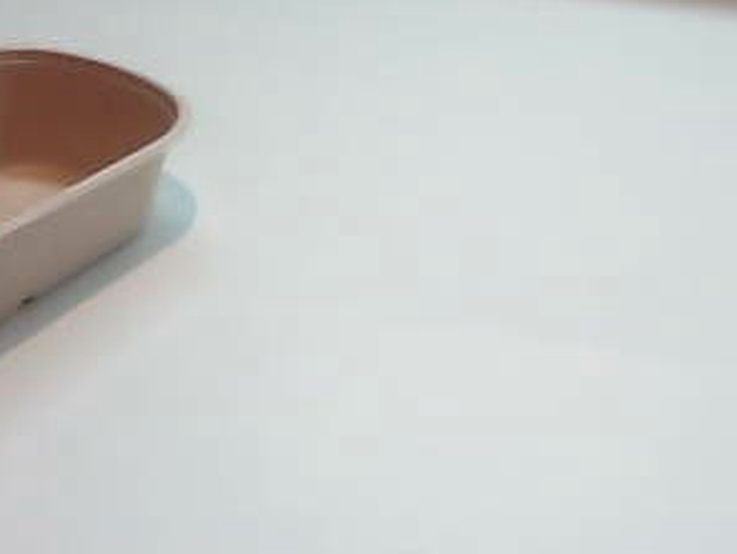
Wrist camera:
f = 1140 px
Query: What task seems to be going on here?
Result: No clear task can be made out, as only a container on a bare surface is in view.
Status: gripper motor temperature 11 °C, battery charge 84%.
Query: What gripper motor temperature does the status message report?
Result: 11 °C
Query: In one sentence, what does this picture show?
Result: It shows part of an open beige container with a brownish inside, resting on a mostly bare, whitish surface.
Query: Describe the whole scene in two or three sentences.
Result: An open, shallow container with rounded corners sits on a plain, pale surface, partly cut off by the left edge of the photo. Its outside is light beige or grey and its inside looks brownish, with a bluish shadow beside it. The rest of the surface in view is empty.
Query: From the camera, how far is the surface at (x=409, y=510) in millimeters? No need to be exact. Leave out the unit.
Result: 345
